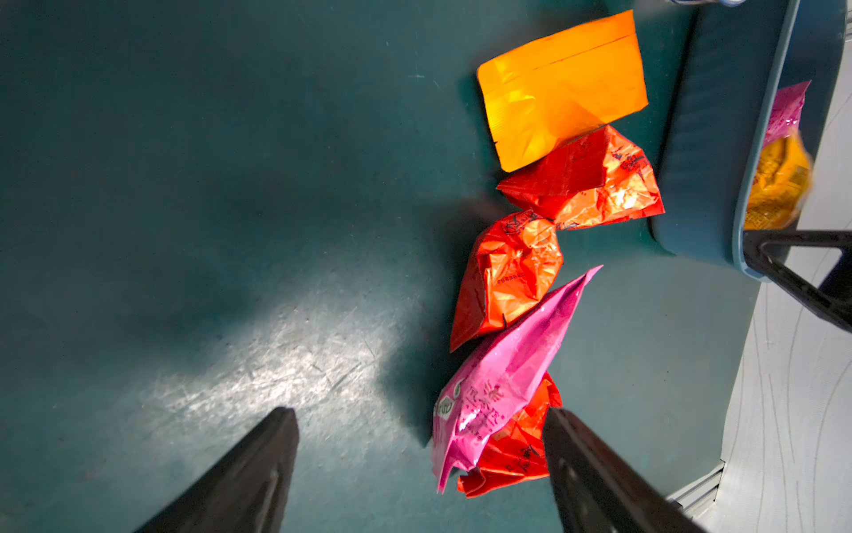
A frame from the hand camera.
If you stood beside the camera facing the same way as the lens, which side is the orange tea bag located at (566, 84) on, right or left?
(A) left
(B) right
(B) right

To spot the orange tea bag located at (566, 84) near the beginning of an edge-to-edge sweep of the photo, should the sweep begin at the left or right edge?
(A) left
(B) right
(B) right

